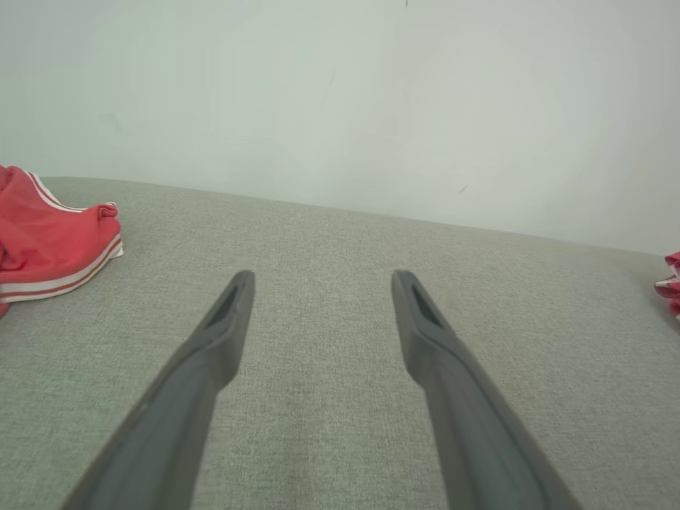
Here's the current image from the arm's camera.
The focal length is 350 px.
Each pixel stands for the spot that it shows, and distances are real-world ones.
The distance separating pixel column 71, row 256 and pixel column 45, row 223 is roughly 4 centimetres.
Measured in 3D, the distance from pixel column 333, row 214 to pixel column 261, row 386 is 24 centimetres.
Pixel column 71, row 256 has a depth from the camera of 21 centimetres.
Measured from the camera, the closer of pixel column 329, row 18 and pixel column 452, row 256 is pixel column 452, row 256.
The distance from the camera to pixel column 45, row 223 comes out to 22 centimetres.
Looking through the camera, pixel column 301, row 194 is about 57 centimetres away.
